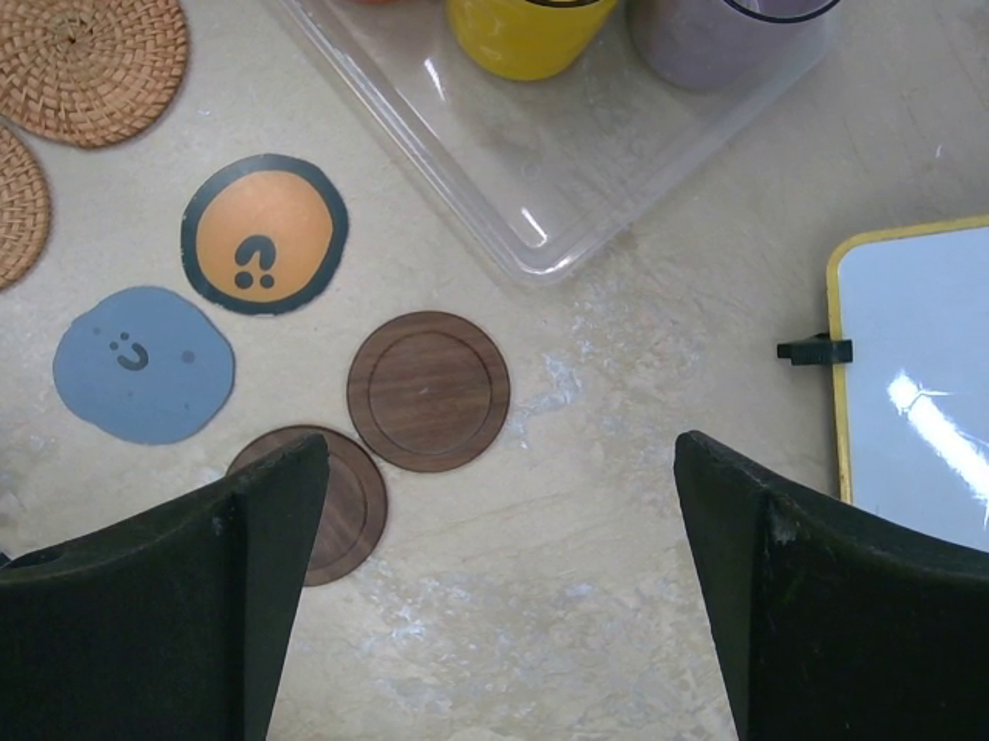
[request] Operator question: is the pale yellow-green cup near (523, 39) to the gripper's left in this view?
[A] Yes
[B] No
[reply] B
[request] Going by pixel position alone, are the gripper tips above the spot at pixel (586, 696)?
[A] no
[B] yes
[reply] B
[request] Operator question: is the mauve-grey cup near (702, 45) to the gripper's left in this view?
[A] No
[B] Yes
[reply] A
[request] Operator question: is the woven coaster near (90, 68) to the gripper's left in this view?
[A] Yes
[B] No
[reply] A
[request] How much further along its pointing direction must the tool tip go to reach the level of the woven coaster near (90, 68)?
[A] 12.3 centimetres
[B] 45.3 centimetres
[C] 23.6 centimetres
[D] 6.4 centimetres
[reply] C
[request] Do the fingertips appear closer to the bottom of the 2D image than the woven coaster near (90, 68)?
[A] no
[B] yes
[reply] B
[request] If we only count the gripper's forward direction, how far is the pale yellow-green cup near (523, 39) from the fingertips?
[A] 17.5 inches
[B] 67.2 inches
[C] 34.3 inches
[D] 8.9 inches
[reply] D
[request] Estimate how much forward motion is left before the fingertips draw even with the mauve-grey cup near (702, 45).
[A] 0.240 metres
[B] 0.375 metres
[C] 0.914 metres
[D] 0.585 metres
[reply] A
